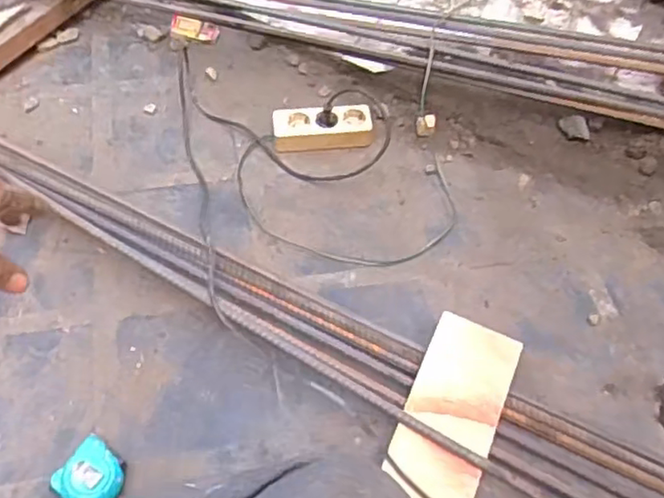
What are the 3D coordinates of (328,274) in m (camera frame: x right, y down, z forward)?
(-0.005, 0.036, 0.903)

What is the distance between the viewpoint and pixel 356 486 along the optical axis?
31.2 cm

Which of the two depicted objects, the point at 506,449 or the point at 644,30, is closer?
the point at 506,449

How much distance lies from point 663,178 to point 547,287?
27.3 cm

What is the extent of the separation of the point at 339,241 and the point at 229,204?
174 millimetres

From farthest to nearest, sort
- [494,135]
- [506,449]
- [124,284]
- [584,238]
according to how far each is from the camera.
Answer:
[494,135], [584,238], [124,284], [506,449]

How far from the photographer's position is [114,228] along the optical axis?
847 millimetres

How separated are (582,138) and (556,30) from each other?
23.5 cm

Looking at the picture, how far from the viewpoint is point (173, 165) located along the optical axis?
3.266 feet

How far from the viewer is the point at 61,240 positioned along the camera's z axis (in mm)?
896

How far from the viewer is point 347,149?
3.335 feet

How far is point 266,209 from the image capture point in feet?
3.151

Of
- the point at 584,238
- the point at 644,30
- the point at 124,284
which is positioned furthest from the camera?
the point at 644,30

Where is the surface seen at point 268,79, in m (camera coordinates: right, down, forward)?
(-0.111, -0.292, 1.112)

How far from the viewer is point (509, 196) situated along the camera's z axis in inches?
39.19

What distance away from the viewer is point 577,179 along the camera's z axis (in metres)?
1.010

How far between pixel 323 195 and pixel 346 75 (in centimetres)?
24.4

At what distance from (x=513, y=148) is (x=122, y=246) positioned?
616mm

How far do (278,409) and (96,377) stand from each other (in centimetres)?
23.4

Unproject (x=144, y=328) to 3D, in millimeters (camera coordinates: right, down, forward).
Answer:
(-249, 105, 831)

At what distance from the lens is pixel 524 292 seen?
0.891m

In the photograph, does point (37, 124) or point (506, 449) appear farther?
point (37, 124)

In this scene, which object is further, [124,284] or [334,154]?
[334,154]
